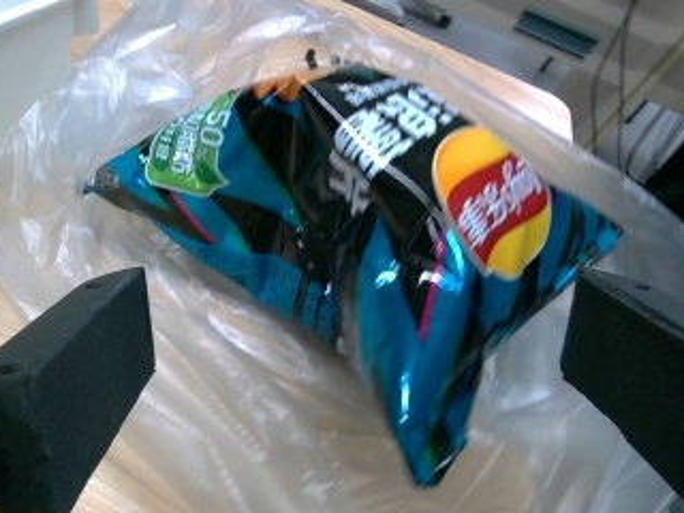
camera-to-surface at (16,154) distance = 6.7in
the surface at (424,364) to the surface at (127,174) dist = 5.7in
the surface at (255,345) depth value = 8.3in
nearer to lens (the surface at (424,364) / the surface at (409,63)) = The surface at (424,364)
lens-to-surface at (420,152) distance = 6.2in
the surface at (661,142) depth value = 64.4in
